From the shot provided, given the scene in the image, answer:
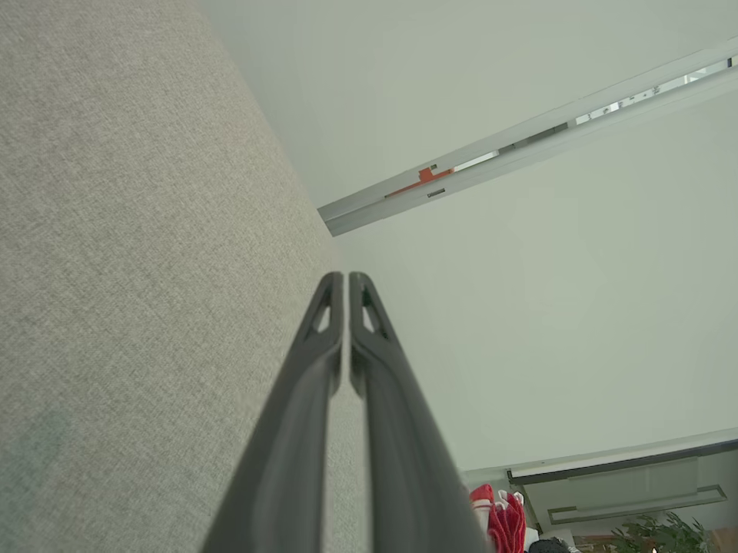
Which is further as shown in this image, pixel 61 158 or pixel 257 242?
pixel 257 242

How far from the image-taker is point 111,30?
213mm

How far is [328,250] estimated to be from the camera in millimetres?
426

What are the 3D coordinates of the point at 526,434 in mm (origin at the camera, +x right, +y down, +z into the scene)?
(444, 445, 1109)

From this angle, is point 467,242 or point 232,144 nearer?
point 232,144

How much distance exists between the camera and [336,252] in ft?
1.488

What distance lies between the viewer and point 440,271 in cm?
84.0

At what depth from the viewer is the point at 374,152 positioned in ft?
2.330

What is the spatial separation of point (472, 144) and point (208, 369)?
63.1 centimetres

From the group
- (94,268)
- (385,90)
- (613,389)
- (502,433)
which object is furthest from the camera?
(502,433)

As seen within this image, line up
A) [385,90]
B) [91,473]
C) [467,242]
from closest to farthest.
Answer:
[91,473] → [385,90] → [467,242]

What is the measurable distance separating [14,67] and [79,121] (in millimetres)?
33

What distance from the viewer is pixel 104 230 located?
6.69 inches

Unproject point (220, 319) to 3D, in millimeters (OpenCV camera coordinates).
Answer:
(-91, 26, 224)

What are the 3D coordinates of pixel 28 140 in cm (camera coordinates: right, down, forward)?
(-15.1, -6.0, 14.8)

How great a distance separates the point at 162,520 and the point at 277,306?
15.5 cm

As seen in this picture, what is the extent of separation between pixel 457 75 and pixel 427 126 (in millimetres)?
93

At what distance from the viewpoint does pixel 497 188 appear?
2.406 ft

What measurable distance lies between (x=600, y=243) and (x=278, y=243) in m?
0.702

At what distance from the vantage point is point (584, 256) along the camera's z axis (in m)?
0.793

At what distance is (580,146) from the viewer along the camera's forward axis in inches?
26.70

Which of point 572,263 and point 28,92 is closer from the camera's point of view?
point 28,92

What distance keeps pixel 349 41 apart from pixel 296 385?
683mm
